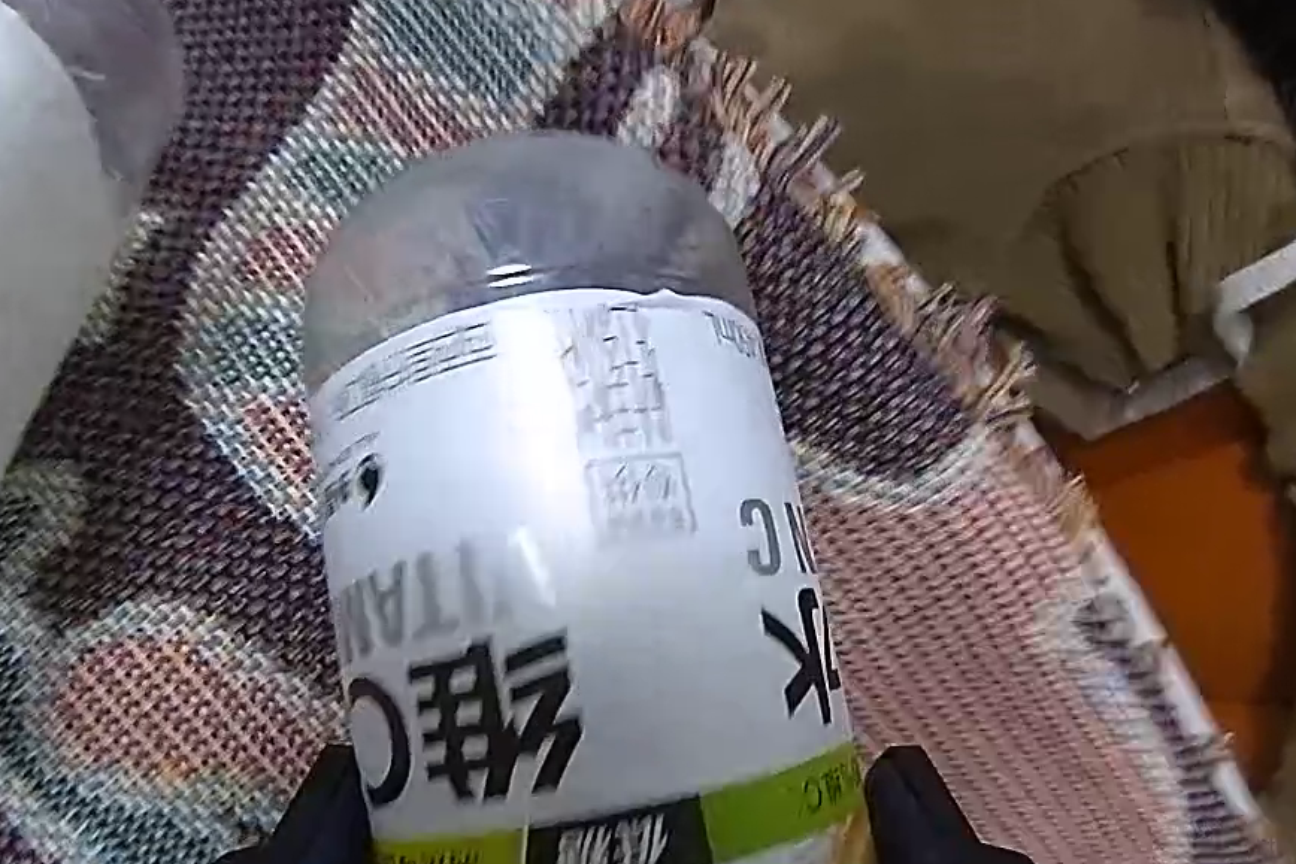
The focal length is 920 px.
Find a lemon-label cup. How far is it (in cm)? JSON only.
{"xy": [603, 634], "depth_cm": 9.2}
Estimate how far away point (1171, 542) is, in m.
0.350
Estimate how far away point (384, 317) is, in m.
0.103
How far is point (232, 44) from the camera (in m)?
0.138
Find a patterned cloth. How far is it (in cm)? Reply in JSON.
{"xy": [154, 546], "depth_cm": 13.1}
